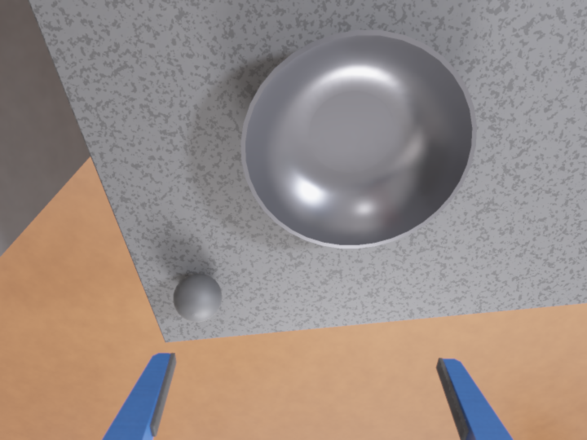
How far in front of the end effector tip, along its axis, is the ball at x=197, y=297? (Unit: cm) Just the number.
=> 19.6
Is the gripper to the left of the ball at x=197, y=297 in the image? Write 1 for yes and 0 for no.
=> 0
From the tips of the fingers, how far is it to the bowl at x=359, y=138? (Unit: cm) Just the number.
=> 23.2
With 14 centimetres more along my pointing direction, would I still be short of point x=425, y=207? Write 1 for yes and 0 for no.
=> 1
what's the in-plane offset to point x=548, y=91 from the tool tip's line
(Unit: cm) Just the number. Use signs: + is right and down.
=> 18.1, -2.0
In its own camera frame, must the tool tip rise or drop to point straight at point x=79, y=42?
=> up
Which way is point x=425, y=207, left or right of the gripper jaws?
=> right
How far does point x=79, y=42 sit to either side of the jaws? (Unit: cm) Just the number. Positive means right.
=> -14.9
